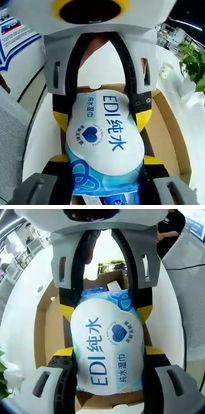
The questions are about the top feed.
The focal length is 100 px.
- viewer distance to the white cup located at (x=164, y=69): 41.7 cm
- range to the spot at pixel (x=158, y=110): 28.0 cm
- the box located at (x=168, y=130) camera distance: 23.6 cm
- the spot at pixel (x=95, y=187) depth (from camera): 5.6 cm
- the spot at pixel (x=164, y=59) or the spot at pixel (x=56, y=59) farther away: the spot at pixel (x=164, y=59)
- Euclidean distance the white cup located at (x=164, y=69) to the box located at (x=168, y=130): 35.2 cm
